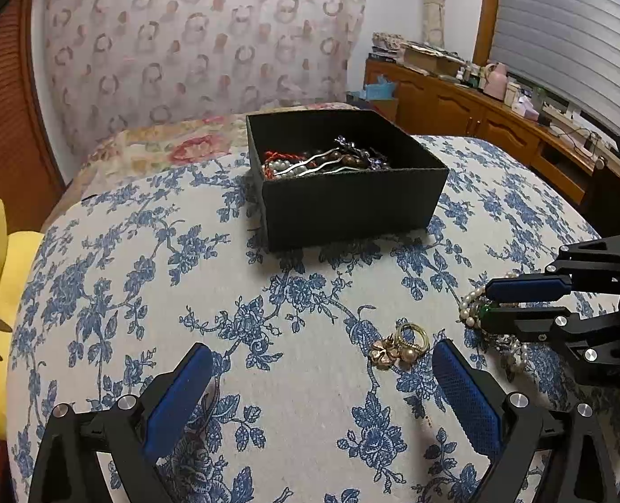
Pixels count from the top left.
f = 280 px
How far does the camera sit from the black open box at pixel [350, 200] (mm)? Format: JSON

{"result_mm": 167}

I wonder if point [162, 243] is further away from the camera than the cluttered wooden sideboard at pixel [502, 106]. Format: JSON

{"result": false}

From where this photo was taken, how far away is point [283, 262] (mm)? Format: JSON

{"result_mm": 179}

